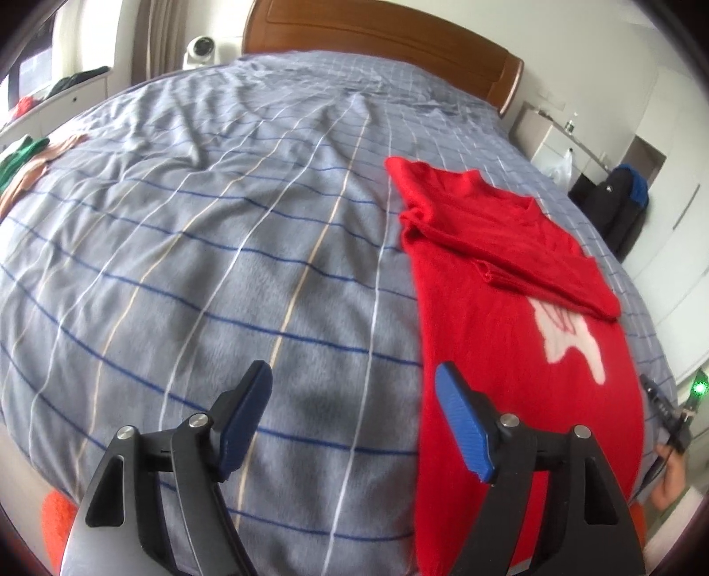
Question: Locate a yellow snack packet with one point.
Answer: I can't find the yellow snack packet in this picture.

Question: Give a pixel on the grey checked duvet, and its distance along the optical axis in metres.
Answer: <222, 248>, 0.171 meters

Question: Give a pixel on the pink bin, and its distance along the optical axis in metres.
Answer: I can't find the pink bin in this picture.

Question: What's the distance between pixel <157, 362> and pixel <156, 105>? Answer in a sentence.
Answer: In the real scene, pixel <157, 362> and pixel <156, 105> are separated by 0.549 meters, point to point.

